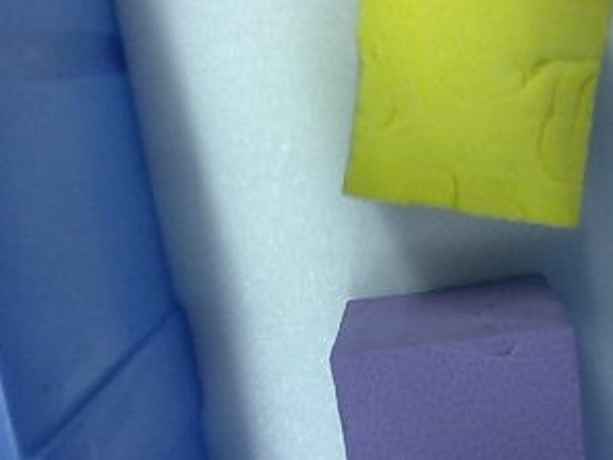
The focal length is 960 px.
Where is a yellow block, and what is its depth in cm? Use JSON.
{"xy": [479, 79], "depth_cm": 22.3}
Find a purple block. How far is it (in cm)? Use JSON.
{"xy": [466, 429], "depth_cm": 23.6}
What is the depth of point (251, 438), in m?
0.30
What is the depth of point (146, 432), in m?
0.26
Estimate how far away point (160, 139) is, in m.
0.29
